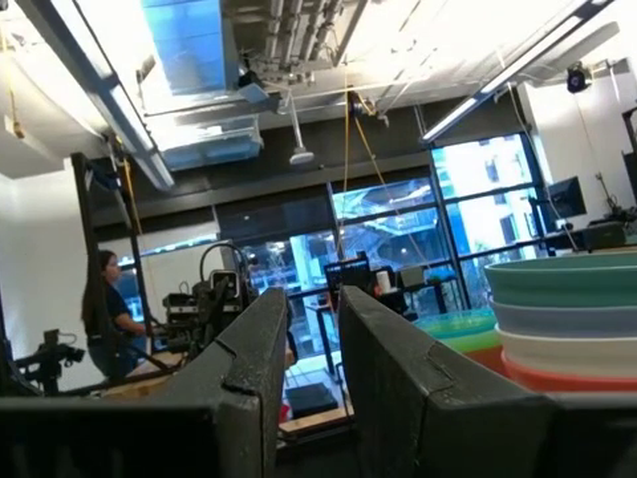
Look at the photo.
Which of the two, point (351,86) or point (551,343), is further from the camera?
point (351,86)
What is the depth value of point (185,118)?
2.9 metres
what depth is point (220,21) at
2.2 metres
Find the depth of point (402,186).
3.7 metres
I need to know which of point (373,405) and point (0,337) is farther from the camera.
point (0,337)
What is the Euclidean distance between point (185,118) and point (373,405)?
3.1 metres
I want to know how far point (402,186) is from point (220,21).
2.1 metres
